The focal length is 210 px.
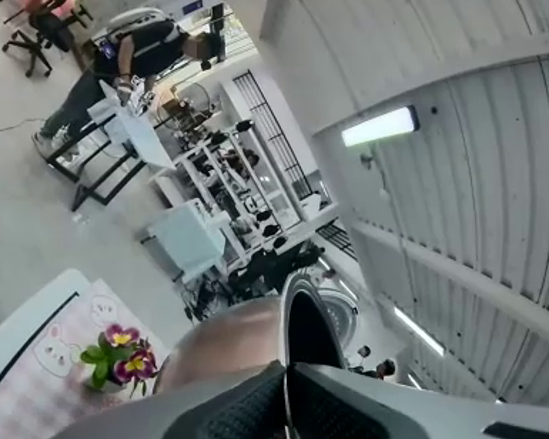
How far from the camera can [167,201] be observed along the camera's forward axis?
127.76 inches

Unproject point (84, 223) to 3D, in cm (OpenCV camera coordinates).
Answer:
(-144.5, -3.2, 136.9)

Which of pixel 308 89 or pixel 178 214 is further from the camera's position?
pixel 308 89

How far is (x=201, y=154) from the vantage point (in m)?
3.528

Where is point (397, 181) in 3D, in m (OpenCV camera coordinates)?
(1.551, -0.527, 2.559)

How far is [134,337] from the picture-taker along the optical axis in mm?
268

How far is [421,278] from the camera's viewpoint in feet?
9.207

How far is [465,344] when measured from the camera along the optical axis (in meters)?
2.142

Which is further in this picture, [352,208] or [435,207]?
[352,208]

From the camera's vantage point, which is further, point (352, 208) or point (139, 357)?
point (352, 208)

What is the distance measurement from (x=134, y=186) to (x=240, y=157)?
5.112ft

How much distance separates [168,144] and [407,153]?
358.7cm

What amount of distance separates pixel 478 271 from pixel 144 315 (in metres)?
3.231

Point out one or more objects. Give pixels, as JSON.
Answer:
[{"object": "ribbed white ceiling", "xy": [471, 20]}]

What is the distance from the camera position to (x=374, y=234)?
11.440ft

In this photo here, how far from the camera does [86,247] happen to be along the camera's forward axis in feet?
4.153

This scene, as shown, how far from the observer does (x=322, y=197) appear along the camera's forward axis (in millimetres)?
4571

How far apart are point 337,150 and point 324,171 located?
20.68 inches
